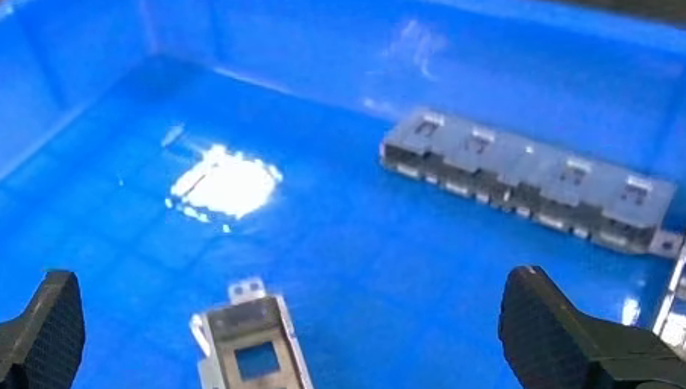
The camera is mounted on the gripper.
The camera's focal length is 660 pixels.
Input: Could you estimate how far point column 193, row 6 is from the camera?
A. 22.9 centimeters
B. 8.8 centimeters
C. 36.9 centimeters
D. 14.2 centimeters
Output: C. 36.9 centimeters
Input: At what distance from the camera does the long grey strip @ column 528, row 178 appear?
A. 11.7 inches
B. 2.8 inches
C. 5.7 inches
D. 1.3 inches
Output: A. 11.7 inches
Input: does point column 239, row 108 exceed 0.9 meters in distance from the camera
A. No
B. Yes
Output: A. No
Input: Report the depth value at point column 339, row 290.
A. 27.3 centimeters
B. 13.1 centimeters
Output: A. 27.3 centimeters
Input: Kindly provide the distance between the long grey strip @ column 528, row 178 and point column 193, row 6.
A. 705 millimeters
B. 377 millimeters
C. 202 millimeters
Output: C. 202 millimeters
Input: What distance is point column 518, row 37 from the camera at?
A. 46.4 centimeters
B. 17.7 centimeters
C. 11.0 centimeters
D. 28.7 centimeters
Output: D. 28.7 centimeters
